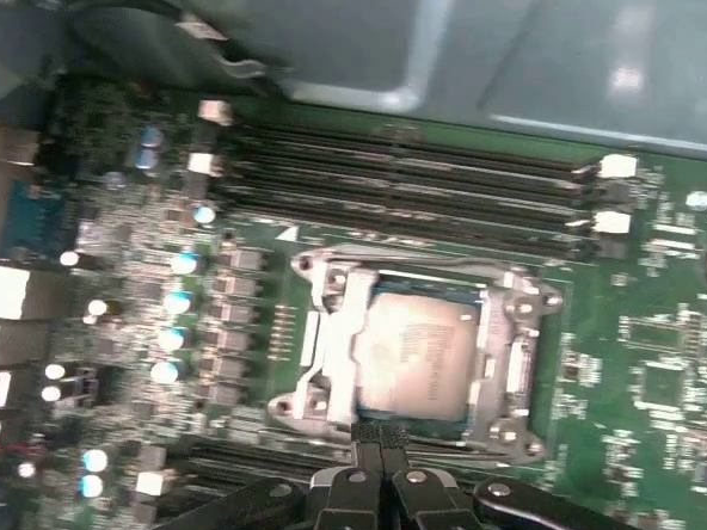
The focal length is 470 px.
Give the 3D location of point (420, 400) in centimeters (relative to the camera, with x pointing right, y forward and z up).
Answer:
(2.5, 17.3, -5.0)

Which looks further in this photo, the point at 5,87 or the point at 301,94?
the point at 301,94

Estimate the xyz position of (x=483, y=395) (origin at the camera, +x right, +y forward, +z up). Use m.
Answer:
(0.048, 0.173, -0.048)

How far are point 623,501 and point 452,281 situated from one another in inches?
4.11

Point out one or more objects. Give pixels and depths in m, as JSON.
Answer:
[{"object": "cpu", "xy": [416, 356], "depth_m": 0.174}, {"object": "green motherboard", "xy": [649, 365], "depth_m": 0.179}, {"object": "metal-framed socket", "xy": [326, 330], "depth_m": 0.180}]

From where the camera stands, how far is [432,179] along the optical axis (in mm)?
186

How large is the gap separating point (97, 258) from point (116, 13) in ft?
0.304

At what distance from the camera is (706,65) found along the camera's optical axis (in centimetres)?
12.9

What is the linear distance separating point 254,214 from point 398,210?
0.057 m

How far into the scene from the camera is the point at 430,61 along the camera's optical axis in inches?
5.89

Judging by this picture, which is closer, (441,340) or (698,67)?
(698,67)

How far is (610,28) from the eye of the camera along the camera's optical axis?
11.9 cm

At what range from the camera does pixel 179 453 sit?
17.1 centimetres

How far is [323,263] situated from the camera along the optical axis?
7.21 inches

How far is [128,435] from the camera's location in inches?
7.22

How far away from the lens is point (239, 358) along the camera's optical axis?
7.12 inches

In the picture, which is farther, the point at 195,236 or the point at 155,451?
the point at 195,236

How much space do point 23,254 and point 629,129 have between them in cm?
23.8
